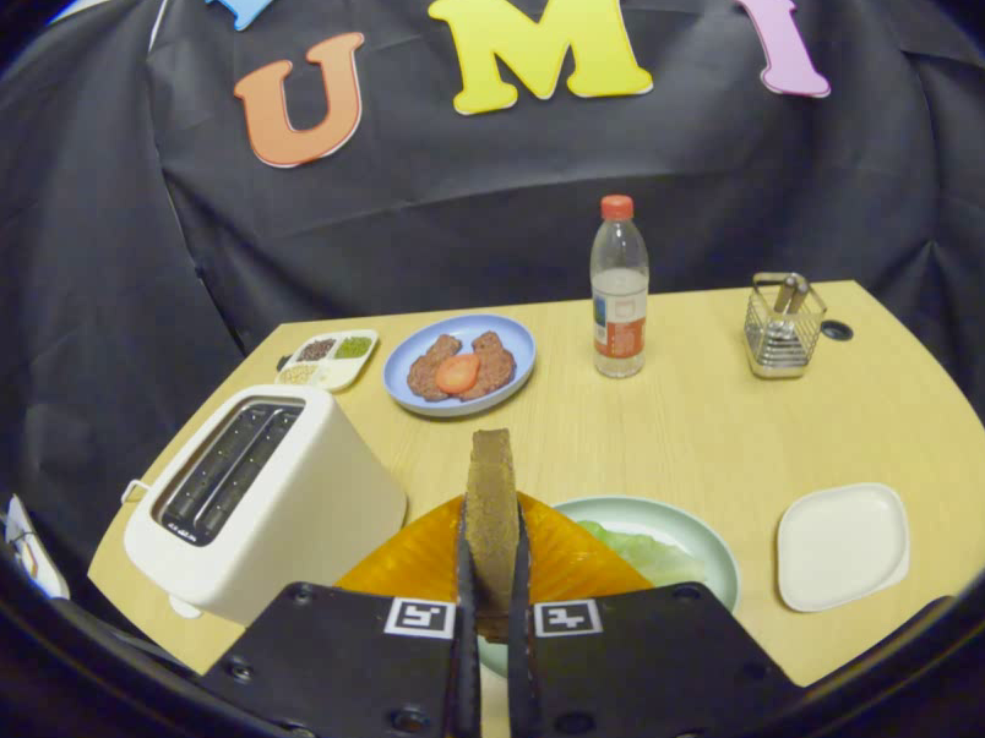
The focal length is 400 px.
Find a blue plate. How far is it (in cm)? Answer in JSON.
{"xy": [464, 326], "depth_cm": 62.1}
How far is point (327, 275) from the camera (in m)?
0.815
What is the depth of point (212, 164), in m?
0.646
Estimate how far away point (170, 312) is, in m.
0.700
